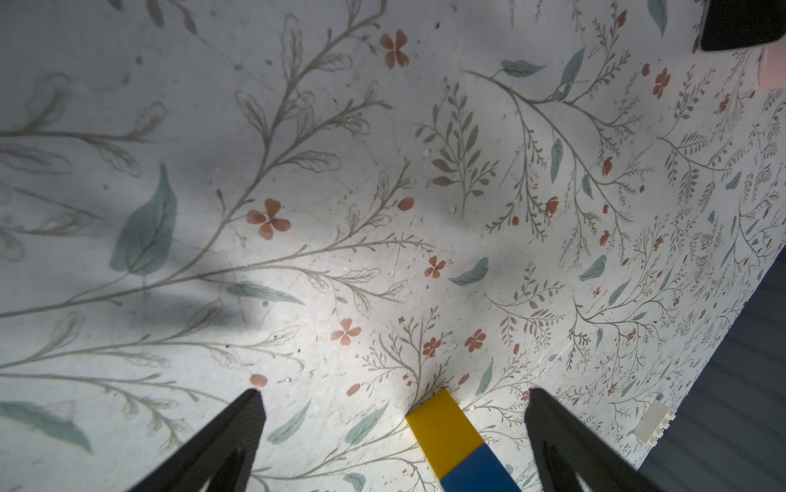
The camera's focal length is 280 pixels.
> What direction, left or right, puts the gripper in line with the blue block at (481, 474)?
With the gripper as reference, the blue block at (481, 474) sits to the right.
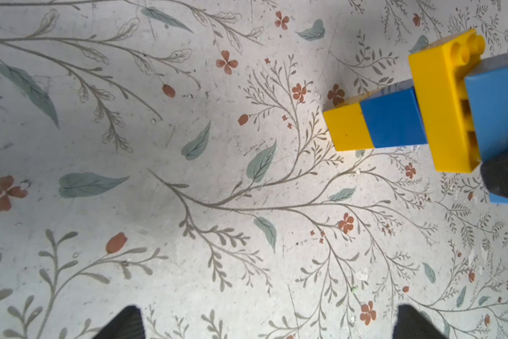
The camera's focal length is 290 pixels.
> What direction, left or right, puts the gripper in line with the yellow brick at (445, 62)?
With the gripper as reference, the yellow brick at (445, 62) sits to the right.
